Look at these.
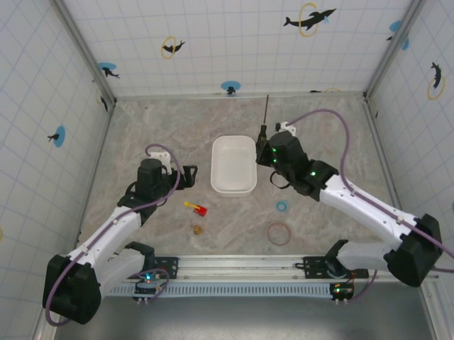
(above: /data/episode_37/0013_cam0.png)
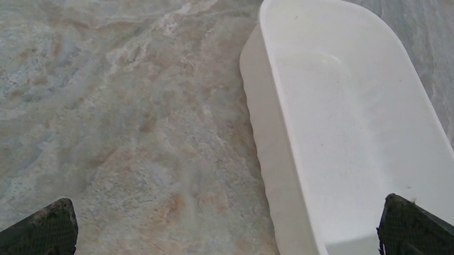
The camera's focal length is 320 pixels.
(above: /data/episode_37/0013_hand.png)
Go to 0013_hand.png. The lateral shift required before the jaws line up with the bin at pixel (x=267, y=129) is 1.2 in to the right.
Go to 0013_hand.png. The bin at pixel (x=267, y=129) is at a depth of 9.3 in.
